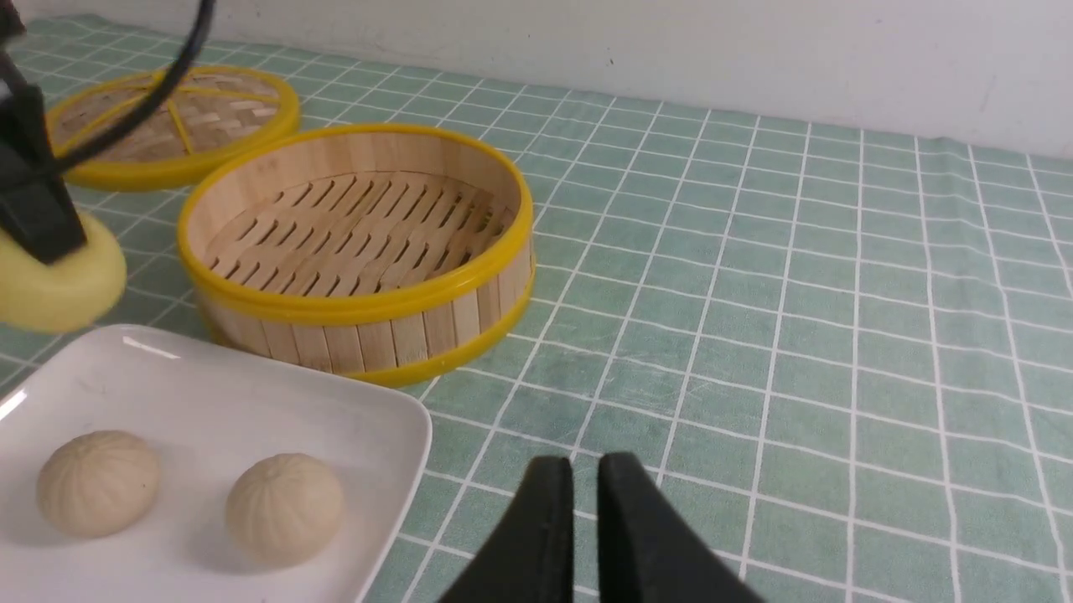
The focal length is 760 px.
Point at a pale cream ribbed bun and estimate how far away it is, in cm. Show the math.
Position in the image: (285, 499)
Edge pixels: (251, 467), (320, 552)
Size in pixels = √((320 - 251)² + (552 - 467)²) = 109 px
Actual size ≈ 5.1 cm
Depth = focal length · actual size / size in pixels = 760 · 5.1 / 109 = 35.6 cm
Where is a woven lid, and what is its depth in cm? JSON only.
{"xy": [229, 111], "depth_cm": 70.3}
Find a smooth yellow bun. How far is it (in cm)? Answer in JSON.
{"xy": [57, 296], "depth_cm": 35.7}
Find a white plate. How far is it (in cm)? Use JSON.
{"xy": [225, 407], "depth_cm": 43.9}
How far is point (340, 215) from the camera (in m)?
0.563
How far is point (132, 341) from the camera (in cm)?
46.4
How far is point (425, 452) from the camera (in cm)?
38.9
